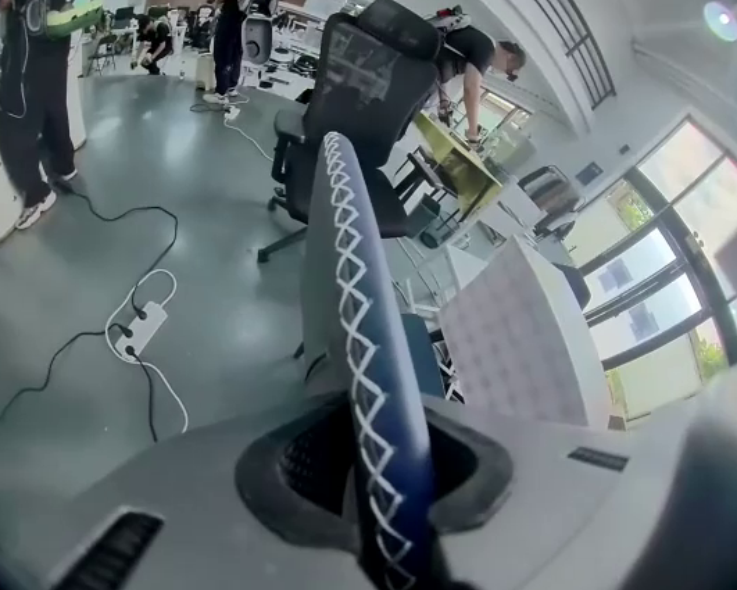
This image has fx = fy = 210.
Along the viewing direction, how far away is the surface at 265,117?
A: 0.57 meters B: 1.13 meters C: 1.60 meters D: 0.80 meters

C: 1.60 meters

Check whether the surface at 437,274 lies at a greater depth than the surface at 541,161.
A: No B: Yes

A: No

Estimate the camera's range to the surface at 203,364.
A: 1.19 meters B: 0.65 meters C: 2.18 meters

B: 0.65 meters

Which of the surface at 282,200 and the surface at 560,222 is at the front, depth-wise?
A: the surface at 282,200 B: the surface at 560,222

A: the surface at 282,200

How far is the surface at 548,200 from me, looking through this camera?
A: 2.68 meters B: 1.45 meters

A: 2.68 meters

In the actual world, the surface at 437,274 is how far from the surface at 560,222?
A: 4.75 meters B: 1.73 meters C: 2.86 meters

C: 2.86 meters

